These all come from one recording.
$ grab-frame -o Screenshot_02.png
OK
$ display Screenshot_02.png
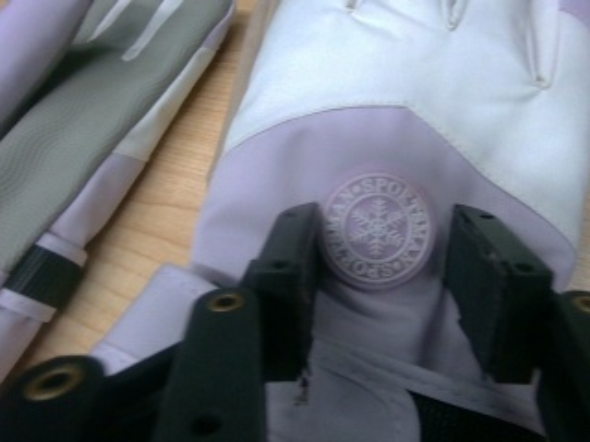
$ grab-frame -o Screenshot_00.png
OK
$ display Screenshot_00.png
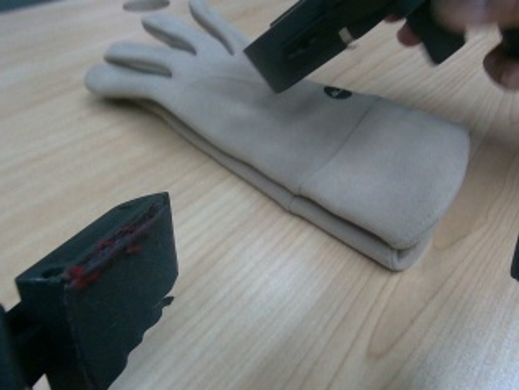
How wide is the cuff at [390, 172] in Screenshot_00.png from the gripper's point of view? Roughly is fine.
6 cm
